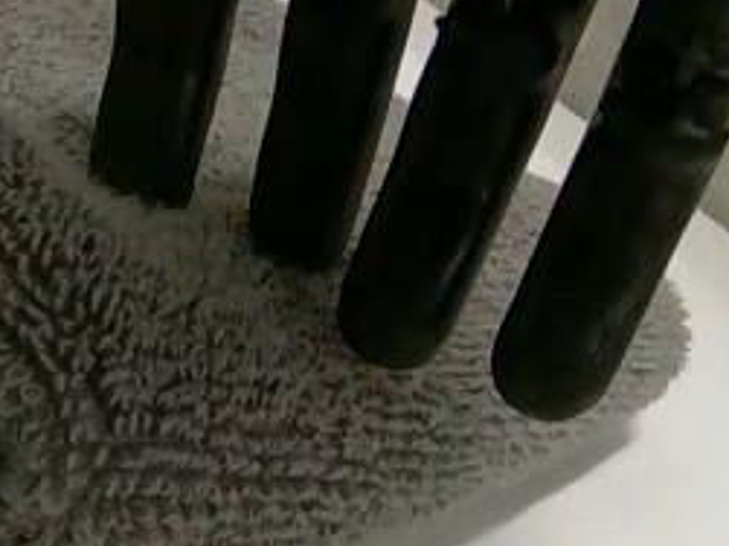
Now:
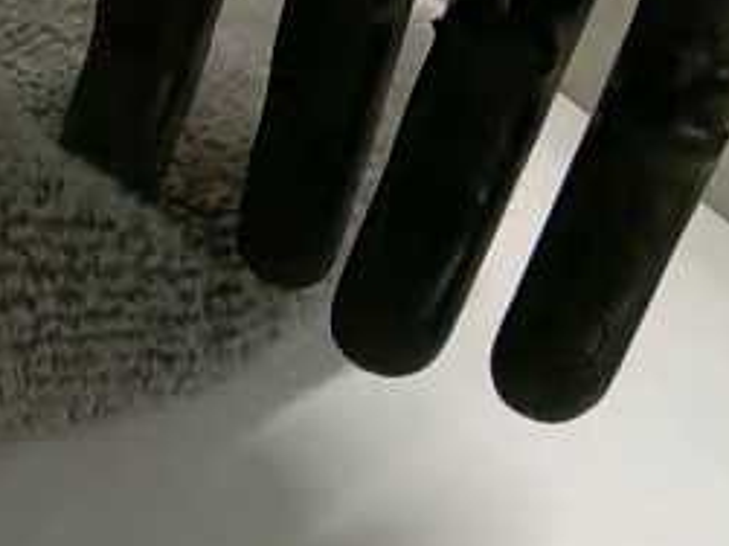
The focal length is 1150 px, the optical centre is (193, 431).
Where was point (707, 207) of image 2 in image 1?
out of view
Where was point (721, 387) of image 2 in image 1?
out of view
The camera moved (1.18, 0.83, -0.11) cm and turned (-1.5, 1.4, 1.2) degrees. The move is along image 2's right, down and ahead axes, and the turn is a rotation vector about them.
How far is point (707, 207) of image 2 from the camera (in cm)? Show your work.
In image 1: out of view, so can't triangulate
Depth by eye ≈ 60.4 cm
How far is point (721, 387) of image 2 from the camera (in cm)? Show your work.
In image 1: out of view, so can't triangulate
Depth by eye ≈ 42.6 cm
